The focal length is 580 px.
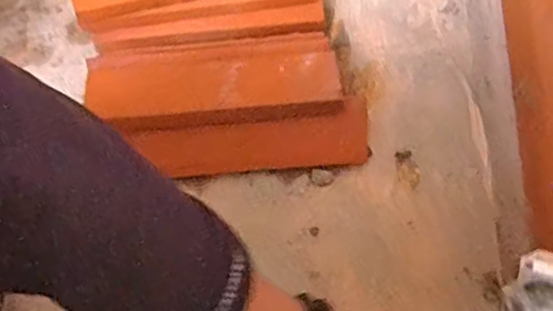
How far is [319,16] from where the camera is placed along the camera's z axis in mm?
583

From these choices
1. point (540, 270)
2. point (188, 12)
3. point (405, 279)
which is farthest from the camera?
point (188, 12)

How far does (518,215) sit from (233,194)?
0.261 meters

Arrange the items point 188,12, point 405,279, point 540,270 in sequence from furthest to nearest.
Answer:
point 188,12 → point 405,279 → point 540,270

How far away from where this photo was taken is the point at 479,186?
538mm

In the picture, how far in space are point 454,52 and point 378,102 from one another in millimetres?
100

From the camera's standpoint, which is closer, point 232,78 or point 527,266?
point 527,266

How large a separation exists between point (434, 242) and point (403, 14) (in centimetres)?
24.9

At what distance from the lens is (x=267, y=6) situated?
22.77 inches

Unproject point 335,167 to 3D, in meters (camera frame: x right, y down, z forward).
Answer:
(0.056, 0.011, 0.549)

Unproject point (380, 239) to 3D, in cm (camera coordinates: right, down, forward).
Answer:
(9.4, 7.7, 52.4)

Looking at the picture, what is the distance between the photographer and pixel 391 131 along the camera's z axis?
565 millimetres

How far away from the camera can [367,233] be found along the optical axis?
527 mm

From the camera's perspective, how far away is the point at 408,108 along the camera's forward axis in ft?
1.882

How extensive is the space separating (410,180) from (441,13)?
19.4 centimetres

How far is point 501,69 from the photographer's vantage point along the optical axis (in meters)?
0.597

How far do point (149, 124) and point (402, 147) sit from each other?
0.239 metres

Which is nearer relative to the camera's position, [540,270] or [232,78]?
[540,270]

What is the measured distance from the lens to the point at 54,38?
24.97 inches

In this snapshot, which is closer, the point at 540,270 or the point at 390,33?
the point at 540,270

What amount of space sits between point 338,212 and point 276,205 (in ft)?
0.189

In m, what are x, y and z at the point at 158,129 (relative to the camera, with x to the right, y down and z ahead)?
(-0.105, -0.023, 0.517)

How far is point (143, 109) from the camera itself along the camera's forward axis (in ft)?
1.670
